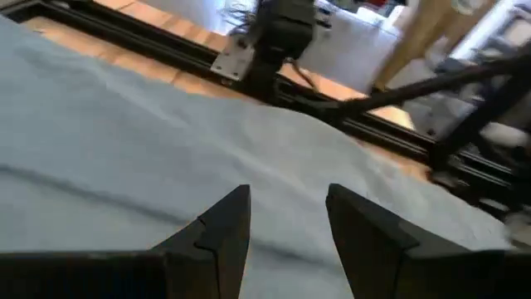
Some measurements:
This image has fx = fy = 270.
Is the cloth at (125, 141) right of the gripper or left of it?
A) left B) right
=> A) left
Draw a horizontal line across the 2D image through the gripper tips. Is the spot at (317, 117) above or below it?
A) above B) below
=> A) above
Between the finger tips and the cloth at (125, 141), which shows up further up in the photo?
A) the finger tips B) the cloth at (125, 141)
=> B) the cloth at (125, 141)
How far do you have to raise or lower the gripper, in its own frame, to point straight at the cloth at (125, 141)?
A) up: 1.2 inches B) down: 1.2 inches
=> B) down: 1.2 inches
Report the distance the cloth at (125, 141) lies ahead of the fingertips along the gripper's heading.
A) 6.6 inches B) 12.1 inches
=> A) 6.6 inches
